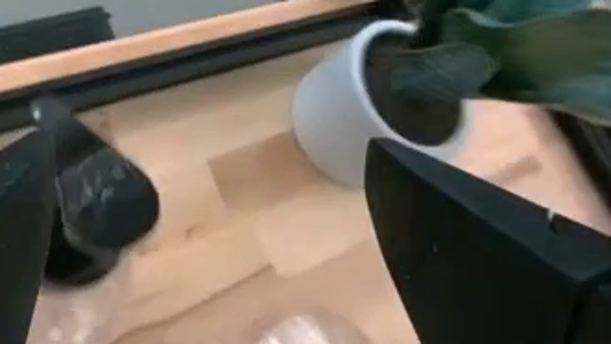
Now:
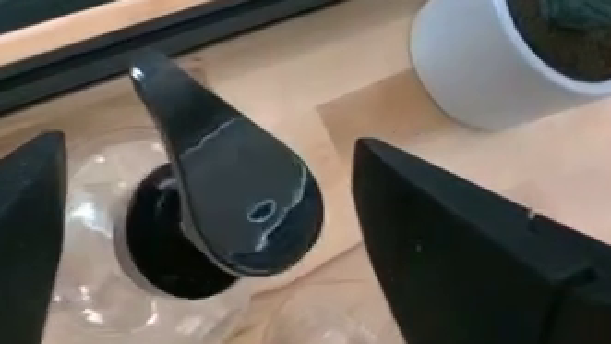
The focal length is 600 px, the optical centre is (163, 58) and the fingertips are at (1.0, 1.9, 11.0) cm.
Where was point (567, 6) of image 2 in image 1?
[408, 82]
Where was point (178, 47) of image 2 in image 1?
[88, 101]
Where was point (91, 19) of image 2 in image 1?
[14, 72]
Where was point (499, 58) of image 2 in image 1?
[358, 123]
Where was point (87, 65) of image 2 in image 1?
[6, 113]
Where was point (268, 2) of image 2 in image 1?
[173, 66]
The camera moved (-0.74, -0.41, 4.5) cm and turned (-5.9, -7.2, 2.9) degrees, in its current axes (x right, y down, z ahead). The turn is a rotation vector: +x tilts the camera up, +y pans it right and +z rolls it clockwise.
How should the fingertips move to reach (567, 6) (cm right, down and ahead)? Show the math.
In image 1: (408, 82)
Lens distortion: small
With the camera's turn undone = (408, 82) rotated by (5.9, 7.2, -2.9) degrees = (501, 4)
Disparity in x = 501 − 567 = -66 px
Pixels from centre = 501 − 163 = 338 px
Depth = (focal length × move right − pixels from centre × move ahead) ÷ disparity = (600 × (-0.74) − 338 × 4.5) ÷ (-66) = (-444 − 1521) ÷ (-66) = -1965 ÷ (-66) = 29.8 cm
Right of the camera ≈ 20.3 cm
Down from the camera ≈ -2.6 cm
From the fingertips = (right, down, depth) − fingertips = (20.3, -2.6, 29.8) − (1.0, 1.9, 11.0) = (19.3, -4.5, 18.8) cm
Between the fingers? no
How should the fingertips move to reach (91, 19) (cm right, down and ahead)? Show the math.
In image 1: (14, 72)
Lens distortion: small
With the camera's turn undone = (14, 72) rotated by (5.9, 7.2, -2.9) degrees = (91, 16)
Disparity in y = 16 − 19 = -3 px, too small to triangulate
Depth ≈ 31.9 cm
Right of the camera = (x − centre x) × depth ÷ focal length = (91 − 163) × 31.9 ÷ 600 = -3.8 cm
Down from the camera = (y − centre y) × depth ÷ focal length = (19 − 58) × 31.9 ÷ 600 = -2.1 cm
From the fingertips = (right, down, depth) − fingertips = (-3.8, -2.1, 31.9) − (1.0, 1.9, 11.0) = (-4.8, -4.0, 20.9) cm
Between the fingers? no
